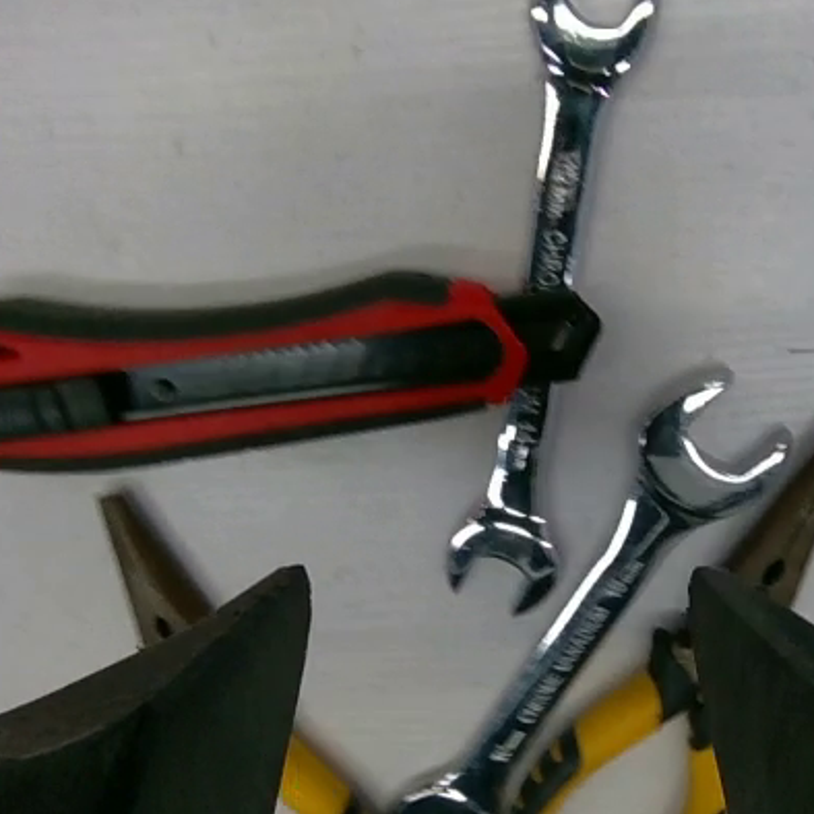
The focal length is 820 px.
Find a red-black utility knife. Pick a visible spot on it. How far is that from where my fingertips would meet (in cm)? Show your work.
Where the fingertips would meet: pixel (497, 592), depth ≈ 14.9 cm
Red-black utility knife: pixel (23, 385), depth ≈ 17.7 cm
Ahead = object depth - fingertip depth = 17.7 - 14.9 = 2.8 cm
Right of the fingertips ≈ -10.4 cm
Down from the fingertips ≈ -4.1 cm
Total distance = √(ahead² + right² + down²) = √(2.8² + (-10.4)² + (-4.1)²) = 11.5 cm
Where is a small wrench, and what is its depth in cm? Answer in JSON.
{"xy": [684, 490], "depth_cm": 19.5}
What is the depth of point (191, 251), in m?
0.180
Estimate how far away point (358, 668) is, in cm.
22.2
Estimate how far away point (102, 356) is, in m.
0.174
